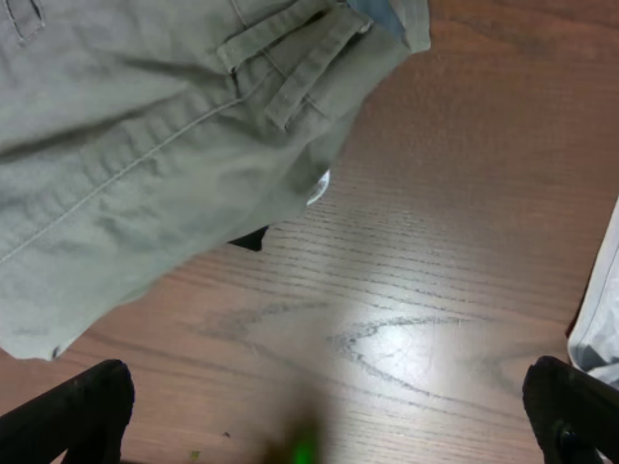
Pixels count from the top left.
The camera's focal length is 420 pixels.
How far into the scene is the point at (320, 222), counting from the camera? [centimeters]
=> Around 29.8 cm
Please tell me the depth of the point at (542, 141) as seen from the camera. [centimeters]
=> Around 25.6 cm
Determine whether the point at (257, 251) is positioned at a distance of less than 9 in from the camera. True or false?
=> False
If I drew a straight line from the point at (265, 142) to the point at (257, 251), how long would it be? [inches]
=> Around 6.4 in
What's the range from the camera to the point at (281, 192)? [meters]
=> Around 0.222 m
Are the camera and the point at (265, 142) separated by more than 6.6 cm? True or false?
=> True
